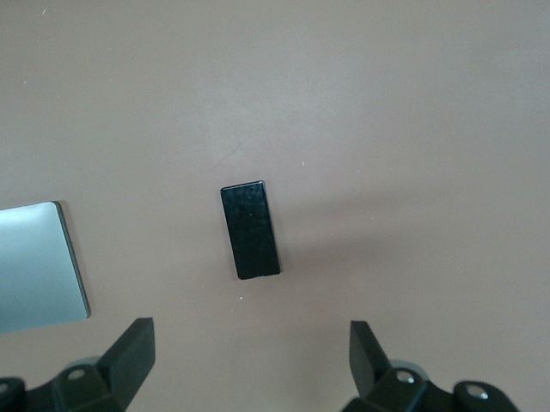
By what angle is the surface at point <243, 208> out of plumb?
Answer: 89°
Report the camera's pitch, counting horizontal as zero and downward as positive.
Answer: 82°
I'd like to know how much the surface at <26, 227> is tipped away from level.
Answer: 1°
